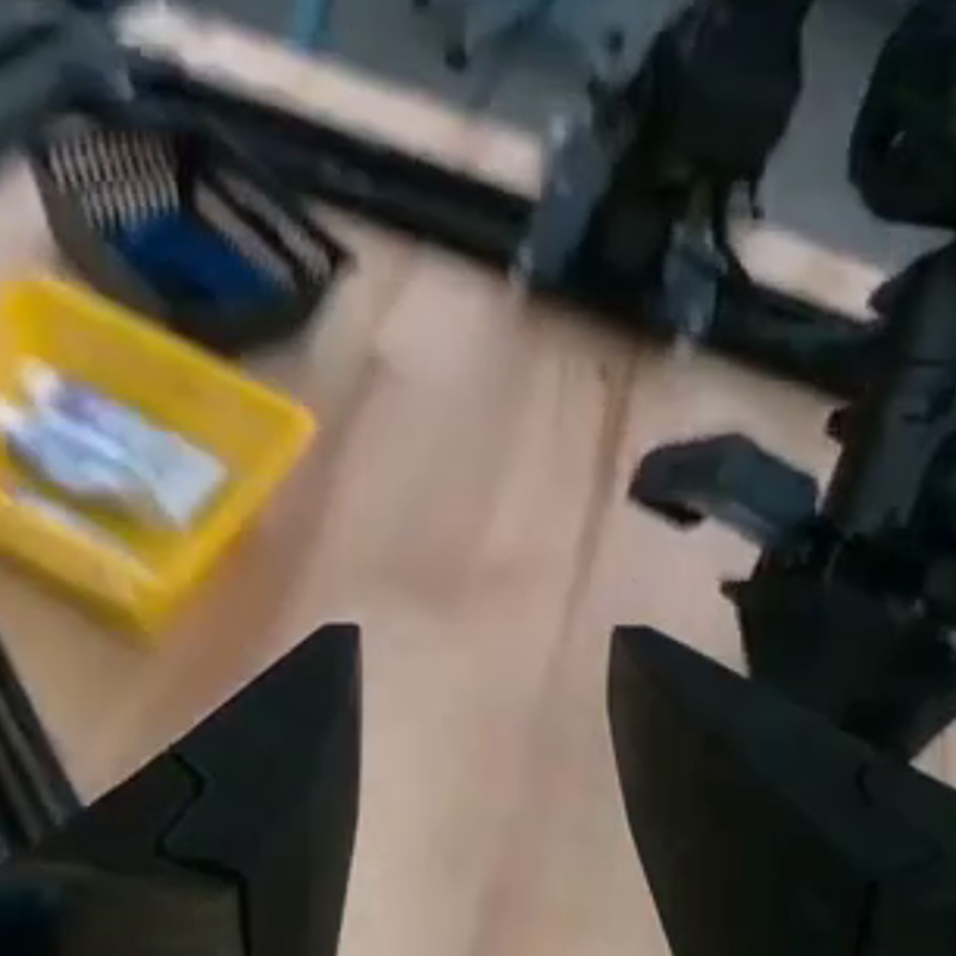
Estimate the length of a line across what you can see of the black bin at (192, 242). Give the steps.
True span ≈ 18.1 cm
Edge pixels: (37, 131), (313, 315)
Span in pixels = sqrt((313 - 37)^2 + (315 - 131)^2) = 332 px
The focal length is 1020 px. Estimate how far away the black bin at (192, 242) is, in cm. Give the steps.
Depth = focal length * true span / span in pixels = 1020 * 18.1 / 332 = 55.6 cm
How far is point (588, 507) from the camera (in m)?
0.50
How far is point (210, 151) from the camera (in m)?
0.57
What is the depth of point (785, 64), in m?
0.49
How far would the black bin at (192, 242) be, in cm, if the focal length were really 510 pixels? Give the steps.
Depth = focal length * true span / span in pixels = 510 * 18.1 / 332 = 27.8 cm
